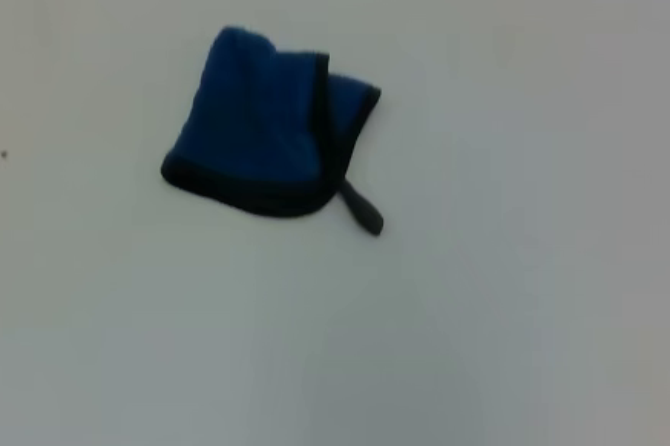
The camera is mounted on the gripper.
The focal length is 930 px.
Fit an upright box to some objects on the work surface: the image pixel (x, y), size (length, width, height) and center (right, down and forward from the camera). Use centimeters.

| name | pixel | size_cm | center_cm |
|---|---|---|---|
| blue cloth | [267, 131] | [11.7, 10.8, 1.8] | [-4.1, -5.9, 58.5] |

